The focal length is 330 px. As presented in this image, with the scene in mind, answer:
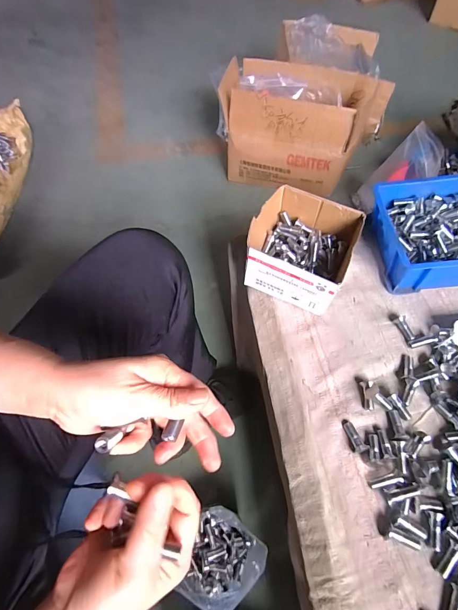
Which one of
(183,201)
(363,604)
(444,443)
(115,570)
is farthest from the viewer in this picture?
(183,201)

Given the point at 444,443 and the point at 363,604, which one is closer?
the point at 363,604

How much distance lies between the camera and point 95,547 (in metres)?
0.244

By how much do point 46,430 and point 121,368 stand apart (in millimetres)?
231

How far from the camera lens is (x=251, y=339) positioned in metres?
0.662

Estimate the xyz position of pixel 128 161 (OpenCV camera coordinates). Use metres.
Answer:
(-0.353, -0.506, 1.213)

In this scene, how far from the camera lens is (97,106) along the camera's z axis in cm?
140.4

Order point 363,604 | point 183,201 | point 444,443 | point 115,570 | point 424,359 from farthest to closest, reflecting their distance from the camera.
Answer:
point 183,201
point 424,359
point 444,443
point 363,604
point 115,570

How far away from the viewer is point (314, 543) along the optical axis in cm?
34.3

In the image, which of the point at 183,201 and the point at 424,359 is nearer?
the point at 424,359

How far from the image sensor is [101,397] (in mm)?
228

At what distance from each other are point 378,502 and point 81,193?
1100 millimetres

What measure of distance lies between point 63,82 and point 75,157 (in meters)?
0.491

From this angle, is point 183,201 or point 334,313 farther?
point 183,201

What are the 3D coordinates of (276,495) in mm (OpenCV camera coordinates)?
(93, 367, 620)

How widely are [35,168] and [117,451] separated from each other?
120.2 cm

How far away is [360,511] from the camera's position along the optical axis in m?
0.348

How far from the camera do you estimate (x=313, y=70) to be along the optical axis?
98.7cm

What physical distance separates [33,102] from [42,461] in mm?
1488

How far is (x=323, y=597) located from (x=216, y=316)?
605 millimetres

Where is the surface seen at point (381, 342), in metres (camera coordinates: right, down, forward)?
(0.218, 0.054, 0.458)

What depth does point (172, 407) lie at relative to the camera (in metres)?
0.236

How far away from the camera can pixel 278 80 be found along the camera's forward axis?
3.234ft
